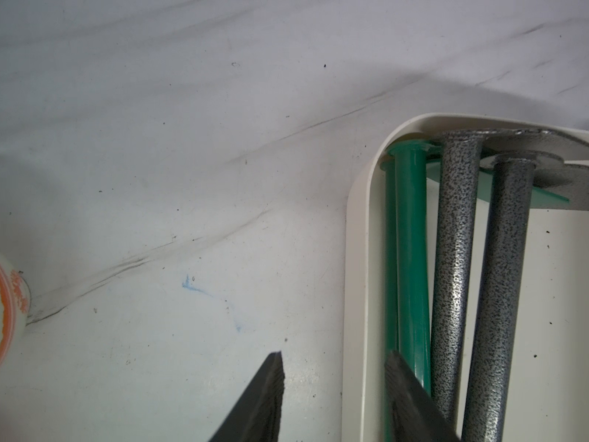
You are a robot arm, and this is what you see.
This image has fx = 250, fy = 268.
- Please compute the straight-line distance between the spot at (42, 174) and the spot at (276, 65).
A. 0.290m
B. 0.130m
C. 0.087m
D. 0.194m
- D
- What's the depth to the spot at (101, 300)?
A. 0.421m
B. 0.208m
- B
- Depth of the spot at (180, 357) from the viewer?
A. 1.103m
B. 0.635m
C. 0.210m
D. 0.365m
- C
- Depth of the spot at (276, 65) from the viewer?
A. 0.218m
B. 0.454m
C. 0.105m
- A
- I'd like the distance from the camera to the spot at (42, 174).
A. 0.092m
B. 0.207m
C. 0.310m
D. 0.138m
- B
- camera to the spot at (85, 228) distance pls
A. 0.208m
B. 0.119m
C. 0.363m
- A
